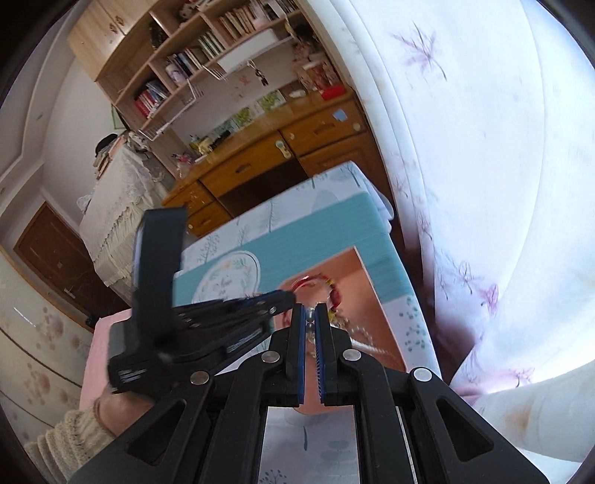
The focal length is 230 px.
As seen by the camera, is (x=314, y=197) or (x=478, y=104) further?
(x=314, y=197)

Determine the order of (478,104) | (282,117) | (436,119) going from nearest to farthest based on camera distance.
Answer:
(478,104) → (436,119) → (282,117)

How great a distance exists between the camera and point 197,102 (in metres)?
1.355

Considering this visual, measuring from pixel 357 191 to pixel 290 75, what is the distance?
137.8cm

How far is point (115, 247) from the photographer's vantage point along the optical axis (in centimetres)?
154.4

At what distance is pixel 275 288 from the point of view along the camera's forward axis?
38.4 cm

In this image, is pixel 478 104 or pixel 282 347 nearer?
pixel 282 347

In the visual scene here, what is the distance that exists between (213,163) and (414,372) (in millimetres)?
1291

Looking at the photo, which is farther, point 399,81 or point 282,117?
point 282,117

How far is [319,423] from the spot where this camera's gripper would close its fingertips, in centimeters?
18.7

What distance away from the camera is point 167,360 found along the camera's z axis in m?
0.106

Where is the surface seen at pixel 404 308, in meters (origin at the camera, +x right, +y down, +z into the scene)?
(0.122, 0.071, 0.263)

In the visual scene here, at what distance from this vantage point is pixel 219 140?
1491 millimetres

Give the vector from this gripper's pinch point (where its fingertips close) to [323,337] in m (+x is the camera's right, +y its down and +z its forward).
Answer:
(0.006, 0.000, -0.037)

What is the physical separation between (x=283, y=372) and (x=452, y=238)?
0.356 metres

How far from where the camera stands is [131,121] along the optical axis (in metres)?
1.172

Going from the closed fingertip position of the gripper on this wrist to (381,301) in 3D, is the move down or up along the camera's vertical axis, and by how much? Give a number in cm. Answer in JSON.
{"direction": "down", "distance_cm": 2.9}

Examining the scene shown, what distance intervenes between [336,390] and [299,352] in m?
0.023

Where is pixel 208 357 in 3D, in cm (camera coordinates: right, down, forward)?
(-5.7, 6.1, 11.5)

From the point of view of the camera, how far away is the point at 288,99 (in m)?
1.374

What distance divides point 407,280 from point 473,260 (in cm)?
12.3

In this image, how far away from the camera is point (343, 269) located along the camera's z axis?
310mm

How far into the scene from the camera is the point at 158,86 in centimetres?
109.5

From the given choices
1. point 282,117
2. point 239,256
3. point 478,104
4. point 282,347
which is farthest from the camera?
point 282,117

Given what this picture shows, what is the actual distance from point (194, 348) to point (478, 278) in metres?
0.385

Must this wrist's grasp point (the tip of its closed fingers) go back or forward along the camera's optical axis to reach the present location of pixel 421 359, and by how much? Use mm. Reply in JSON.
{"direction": "forward", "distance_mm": 83}

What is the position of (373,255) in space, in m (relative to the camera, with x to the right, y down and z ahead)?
(0.101, 0.007, 0.332)
